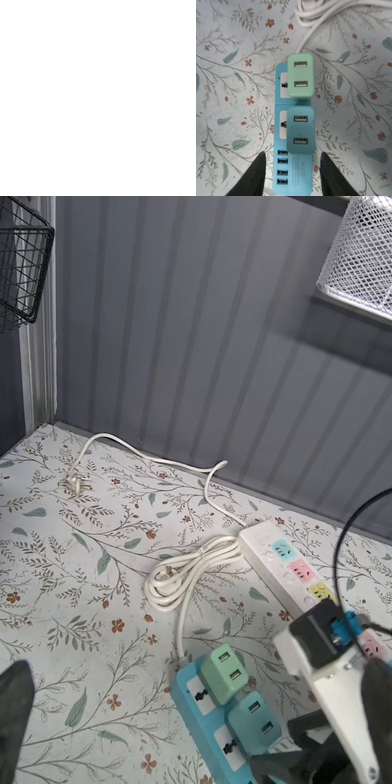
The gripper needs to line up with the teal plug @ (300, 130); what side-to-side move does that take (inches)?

0.3 to the right

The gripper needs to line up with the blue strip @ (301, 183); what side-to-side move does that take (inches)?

0.4 to the right

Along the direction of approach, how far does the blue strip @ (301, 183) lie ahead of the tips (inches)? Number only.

0.2

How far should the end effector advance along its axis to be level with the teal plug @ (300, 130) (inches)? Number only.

0.5

